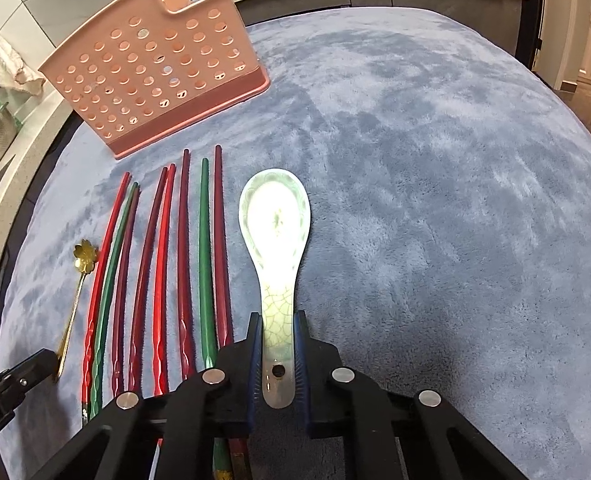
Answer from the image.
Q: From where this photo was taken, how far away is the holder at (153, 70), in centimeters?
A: 18.5 centimeters
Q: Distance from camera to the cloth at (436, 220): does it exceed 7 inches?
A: no
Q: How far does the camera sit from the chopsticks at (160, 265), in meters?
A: 0.161 meters
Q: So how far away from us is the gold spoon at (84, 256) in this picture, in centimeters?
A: 18.1 centimeters
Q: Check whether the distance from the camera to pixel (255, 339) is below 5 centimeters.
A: no
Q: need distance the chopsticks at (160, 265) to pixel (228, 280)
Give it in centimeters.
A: 5.0 centimeters
